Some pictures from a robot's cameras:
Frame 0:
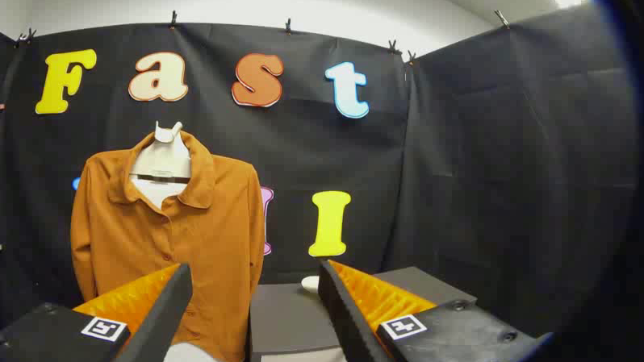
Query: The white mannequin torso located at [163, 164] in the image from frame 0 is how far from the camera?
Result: 47.0 cm, roughly.
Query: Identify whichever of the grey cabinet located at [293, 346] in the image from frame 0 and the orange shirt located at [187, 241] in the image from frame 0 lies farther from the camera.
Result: The orange shirt is farther.
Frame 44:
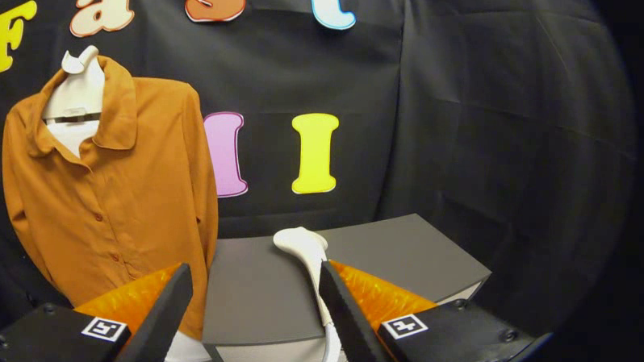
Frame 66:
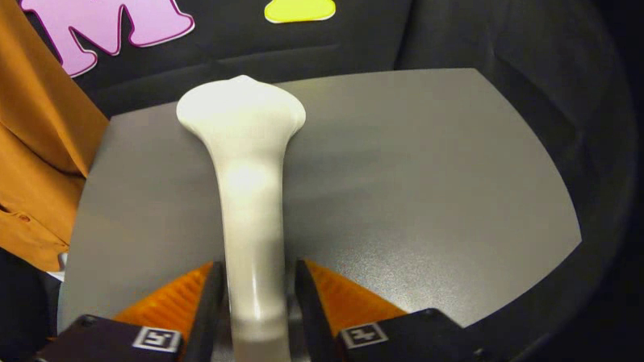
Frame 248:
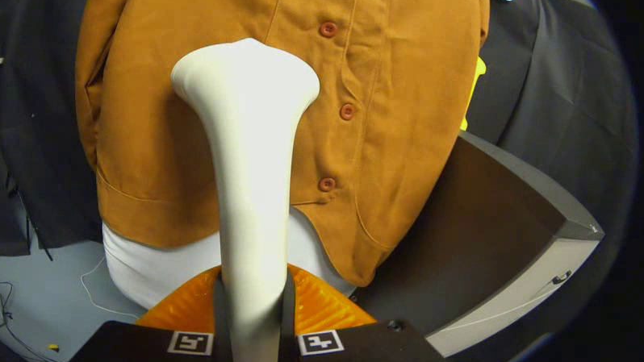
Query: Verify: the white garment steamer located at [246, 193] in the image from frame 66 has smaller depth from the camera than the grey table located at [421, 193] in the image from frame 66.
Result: Yep.
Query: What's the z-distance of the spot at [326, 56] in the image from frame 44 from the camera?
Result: 78.6 cm, roughly.
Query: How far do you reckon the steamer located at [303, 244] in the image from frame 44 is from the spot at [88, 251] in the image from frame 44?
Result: Roughly 40.4 cm in a straight line.
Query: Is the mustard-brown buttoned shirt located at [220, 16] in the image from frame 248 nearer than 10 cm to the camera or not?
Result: Nope.
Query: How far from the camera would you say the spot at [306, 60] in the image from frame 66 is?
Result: Estimated at 60.8 cm.
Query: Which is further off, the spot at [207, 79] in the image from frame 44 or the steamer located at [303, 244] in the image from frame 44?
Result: the spot at [207, 79] in the image from frame 44
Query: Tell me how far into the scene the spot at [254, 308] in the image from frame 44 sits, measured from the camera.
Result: I'd estimate 36.3 cm.
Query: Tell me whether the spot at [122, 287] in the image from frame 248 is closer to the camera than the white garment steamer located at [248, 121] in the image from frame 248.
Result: Nope.
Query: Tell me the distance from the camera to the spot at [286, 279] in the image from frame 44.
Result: 43.8 cm, roughly.
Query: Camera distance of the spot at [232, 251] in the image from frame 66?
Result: 15.0 cm or so.
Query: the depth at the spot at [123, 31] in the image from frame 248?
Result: The depth is 13.4 cm.
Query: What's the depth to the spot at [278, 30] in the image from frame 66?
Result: About 50.7 cm.
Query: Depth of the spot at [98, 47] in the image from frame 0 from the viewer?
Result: It's roughly 64.1 cm from the lens.
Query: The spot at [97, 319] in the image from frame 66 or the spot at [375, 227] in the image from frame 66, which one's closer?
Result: The spot at [97, 319] in the image from frame 66 is in front.
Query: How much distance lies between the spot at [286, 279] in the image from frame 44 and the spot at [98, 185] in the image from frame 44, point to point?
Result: Around 36.6 cm, point to point.
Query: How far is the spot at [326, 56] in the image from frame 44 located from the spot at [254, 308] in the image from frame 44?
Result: Looks like 82.6 cm.
